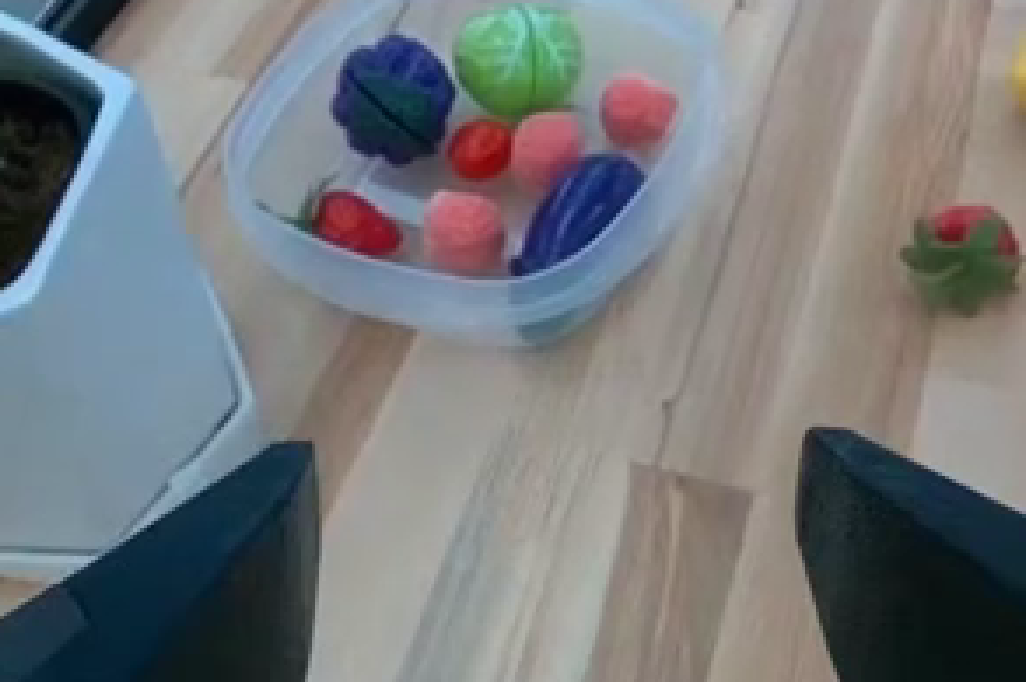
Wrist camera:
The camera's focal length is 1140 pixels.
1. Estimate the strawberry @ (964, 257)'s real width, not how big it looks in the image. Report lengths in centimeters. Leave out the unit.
3.5
